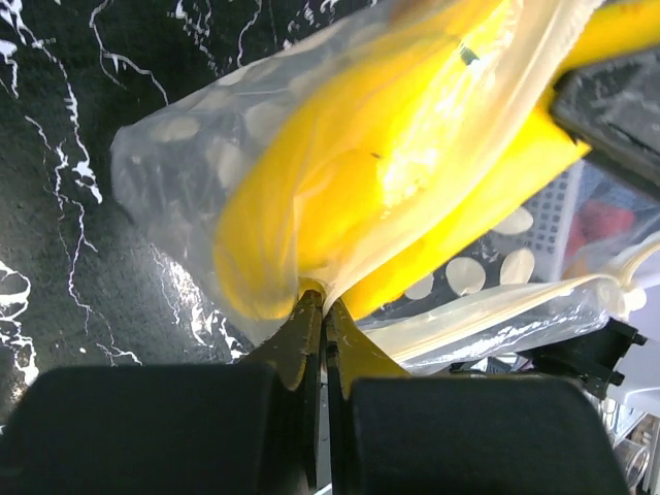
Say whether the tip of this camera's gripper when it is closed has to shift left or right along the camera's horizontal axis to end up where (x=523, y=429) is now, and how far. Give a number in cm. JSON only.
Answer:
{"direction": "right", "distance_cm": 1.8}

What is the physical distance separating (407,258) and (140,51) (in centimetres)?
21.7

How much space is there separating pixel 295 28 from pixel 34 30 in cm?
16.3

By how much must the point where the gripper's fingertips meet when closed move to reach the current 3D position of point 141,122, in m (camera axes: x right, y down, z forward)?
(-0.119, -0.102, 0.105)

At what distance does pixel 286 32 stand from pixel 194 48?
70mm

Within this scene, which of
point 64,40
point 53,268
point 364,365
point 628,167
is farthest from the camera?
point 53,268

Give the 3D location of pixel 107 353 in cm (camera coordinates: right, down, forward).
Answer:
(-15.6, 7.1, 27.7)

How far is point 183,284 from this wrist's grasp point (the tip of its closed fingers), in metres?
0.181

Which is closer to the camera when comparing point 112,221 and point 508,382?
point 508,382

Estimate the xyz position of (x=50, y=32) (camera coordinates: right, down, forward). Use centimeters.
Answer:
(-15.7, -12.2, 22.2)

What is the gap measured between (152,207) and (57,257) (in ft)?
0.211

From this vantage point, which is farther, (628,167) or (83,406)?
(628,167)

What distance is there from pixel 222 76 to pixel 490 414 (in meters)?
0.290

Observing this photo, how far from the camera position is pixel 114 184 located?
10.06 inches

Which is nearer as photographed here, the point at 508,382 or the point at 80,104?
the point at 508,382

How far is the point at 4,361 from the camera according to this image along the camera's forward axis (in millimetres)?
245

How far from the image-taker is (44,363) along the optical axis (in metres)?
0.257

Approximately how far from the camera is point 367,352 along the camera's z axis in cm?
9.5

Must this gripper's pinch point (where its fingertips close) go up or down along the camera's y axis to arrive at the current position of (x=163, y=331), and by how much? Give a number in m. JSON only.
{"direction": "down", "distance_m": 0.040}

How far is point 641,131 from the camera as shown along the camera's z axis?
107 mm

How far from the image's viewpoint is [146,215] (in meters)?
0.263

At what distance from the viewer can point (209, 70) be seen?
270mm

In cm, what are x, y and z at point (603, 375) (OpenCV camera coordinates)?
(26.9, 12.3, 39.3)

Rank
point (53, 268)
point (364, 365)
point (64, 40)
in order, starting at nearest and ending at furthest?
1. point (364, 365)
2. point (64, 40)
3. point (53, 268)

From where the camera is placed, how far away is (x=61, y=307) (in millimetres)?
255

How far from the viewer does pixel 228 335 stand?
324 millimetres

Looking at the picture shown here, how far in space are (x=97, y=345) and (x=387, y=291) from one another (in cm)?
22.3
